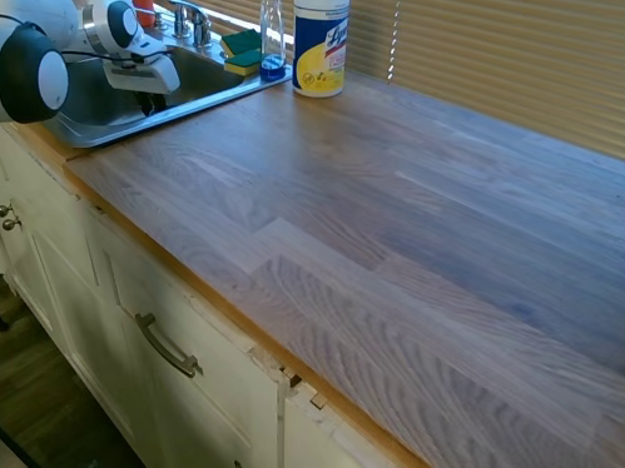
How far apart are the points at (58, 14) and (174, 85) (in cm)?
37.5
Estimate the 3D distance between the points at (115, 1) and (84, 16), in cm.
6.9
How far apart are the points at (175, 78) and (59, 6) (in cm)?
37.7
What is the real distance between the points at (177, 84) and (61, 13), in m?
0.380
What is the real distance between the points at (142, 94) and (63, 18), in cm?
43.4
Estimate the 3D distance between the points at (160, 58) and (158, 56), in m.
0.008
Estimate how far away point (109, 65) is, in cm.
110.6
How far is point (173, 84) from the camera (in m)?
1.049
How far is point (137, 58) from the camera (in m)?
1.012
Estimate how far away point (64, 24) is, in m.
0.692
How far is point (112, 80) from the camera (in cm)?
113.8
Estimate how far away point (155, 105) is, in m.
1.120
